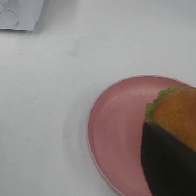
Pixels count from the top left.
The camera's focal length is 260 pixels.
claw tip to the pink plate @ (121, 129) distance = 275 mm
TCP to the burger @ (194, 124) along tool axis = 141 mm
the burger @ (194, 124) horizontal side vs hand = right
